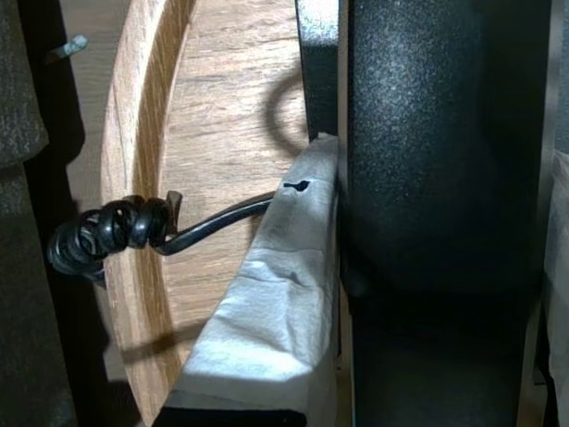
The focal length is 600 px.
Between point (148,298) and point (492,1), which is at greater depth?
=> Point (148,298).
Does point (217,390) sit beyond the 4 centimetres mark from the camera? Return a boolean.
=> True
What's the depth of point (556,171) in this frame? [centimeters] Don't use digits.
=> Twelve centimetres.
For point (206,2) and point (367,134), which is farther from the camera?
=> Point (206,2).
